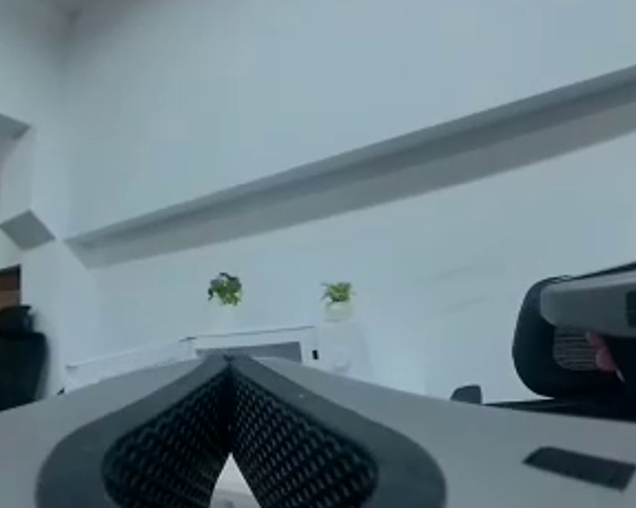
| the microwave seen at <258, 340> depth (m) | 0.819 |
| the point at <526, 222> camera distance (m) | 1.035 |
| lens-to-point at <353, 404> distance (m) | 0.087 |
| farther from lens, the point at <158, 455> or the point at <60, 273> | point at <60, 273> |
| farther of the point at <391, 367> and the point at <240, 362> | point at <391, 367> |
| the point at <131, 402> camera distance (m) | 0.076 |
